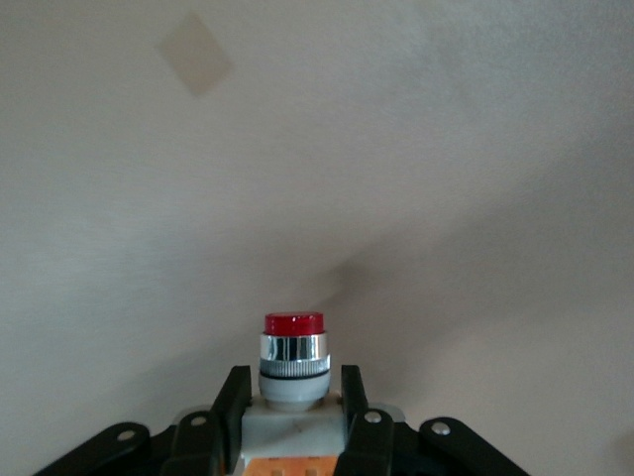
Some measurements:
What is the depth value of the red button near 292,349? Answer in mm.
Roughly 142 millimeters.
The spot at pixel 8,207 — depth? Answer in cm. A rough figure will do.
I'd say 18 centimeters.
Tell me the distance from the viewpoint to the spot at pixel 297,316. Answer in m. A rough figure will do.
0.15 meters from the camera.
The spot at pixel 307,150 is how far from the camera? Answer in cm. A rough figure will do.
It's 17 centimeters away.
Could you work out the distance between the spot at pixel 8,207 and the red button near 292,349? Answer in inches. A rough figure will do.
Somewhere around 6 inches.
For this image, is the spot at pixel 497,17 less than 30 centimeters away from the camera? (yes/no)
yes
